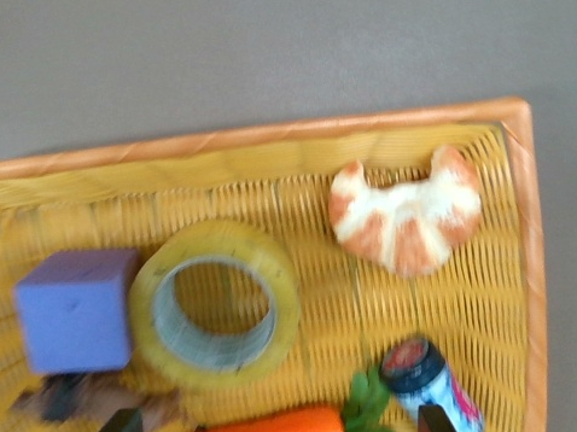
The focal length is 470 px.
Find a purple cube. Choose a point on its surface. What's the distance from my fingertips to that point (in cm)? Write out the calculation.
Where the fingertips would meet: at (282, 413), depth ≈ 16.4 cm
Purple cube: at (73, 298), depth ≈ 28.2 cm
Ahead = object depth - fingertip depth = 28.2 - 16.4 = 11.8 cm
Right of the fingertips ≈ -13.5 cm
Down from the fingertips ≈ -2.6 cm
Total distance = √(ahead² + right² + down²) = √(11.8² + (-13.5)² + (-2.6)²) = 18.1 cm
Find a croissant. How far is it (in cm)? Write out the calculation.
Location: (404, 226)
Edge pixels: (332, 227), (480, 202)
Size in pixels = √((480 - 332)² + (227 - 202)²) = 150 px
Actual size ≈ 9.4 cm
Depth = focal length · actual size / size in pixels = 470 · 9.4 / 150 = 29.5 cm
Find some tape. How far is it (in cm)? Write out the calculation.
Location: (193, 356)
Edge pixels: (129, 304), (298, 304)
Size in pixels = 298 - 129 = 169 px
Actual size ≈ 11.0 cm
Depth = focal length · actual size / size in pixels = 470 · 11.0 / 169 = 30.6 cm
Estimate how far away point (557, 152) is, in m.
0.343
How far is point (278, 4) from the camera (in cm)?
31.2
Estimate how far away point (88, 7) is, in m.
0.307
